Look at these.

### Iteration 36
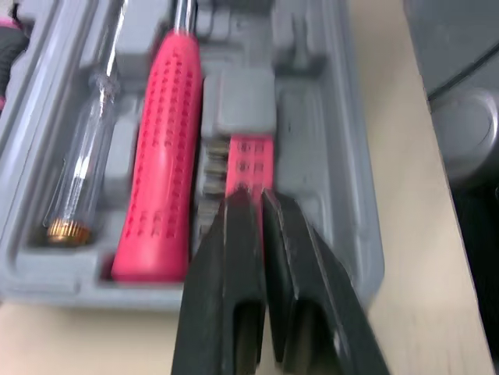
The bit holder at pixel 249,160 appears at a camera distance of 11 cm.
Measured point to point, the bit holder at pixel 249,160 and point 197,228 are 3 cm apart.
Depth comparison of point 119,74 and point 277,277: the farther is point 119,74.
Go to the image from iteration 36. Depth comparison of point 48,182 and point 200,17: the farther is point 200,17.

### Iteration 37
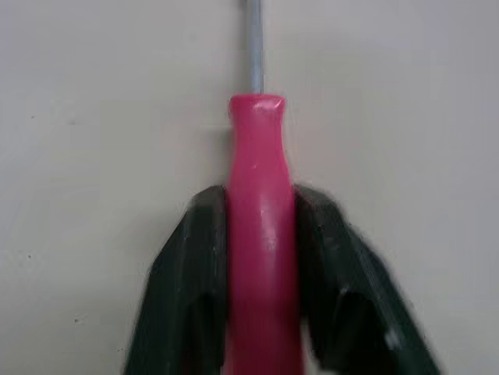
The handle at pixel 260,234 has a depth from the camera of 8 cm.
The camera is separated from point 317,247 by 7 cm.
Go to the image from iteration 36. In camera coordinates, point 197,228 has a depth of 11 cm.
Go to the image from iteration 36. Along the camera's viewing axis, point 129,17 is 13 cm out.
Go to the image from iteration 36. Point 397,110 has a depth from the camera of 13 cm.
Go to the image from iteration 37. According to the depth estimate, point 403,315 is 6 cm from the camera.
